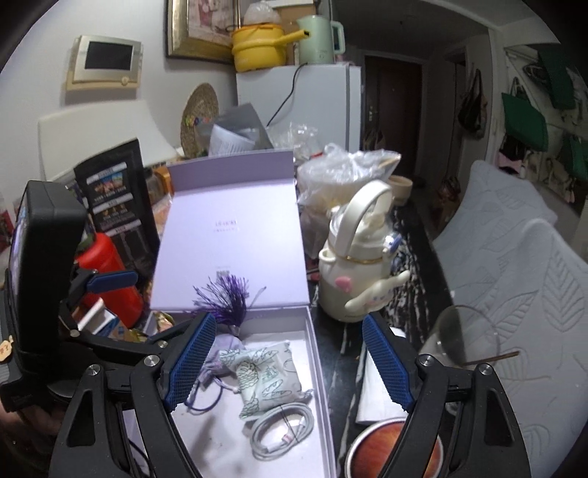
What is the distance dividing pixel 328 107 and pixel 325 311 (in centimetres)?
76.3

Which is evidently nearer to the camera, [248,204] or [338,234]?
[338,234]

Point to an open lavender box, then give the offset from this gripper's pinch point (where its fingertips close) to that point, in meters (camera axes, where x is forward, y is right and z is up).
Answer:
(301, 334), offset (0.169, 0.016, -0.079)

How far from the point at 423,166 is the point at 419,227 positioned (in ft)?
10.276

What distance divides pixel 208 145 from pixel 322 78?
1.708 feet

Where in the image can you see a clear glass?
[459,342]

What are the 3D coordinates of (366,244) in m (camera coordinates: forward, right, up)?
(0.234, 0.083, 0.007)

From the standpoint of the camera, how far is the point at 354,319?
0.296 meters

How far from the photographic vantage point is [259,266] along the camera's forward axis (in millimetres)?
298

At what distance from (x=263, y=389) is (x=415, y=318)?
0.253 metres

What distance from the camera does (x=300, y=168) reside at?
372 millimetres

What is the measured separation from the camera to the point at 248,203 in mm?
351

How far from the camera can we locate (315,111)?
2.462ft

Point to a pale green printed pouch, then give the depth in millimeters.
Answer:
[263, 375], 214 millimeters

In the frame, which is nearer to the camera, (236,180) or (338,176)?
(338,176)

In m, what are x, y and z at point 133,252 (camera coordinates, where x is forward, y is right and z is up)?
(0.333, -0.277, -0.003)

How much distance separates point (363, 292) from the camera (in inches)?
9.80

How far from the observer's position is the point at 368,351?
0.259 metres

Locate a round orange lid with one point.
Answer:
[374,452]

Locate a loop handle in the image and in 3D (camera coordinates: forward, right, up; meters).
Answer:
(348, 229), at (0.222, 0.059, 0.021)

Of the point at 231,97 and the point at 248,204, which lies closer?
the point at 248,204

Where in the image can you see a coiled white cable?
(283, 430)

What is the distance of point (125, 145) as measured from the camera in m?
0.266
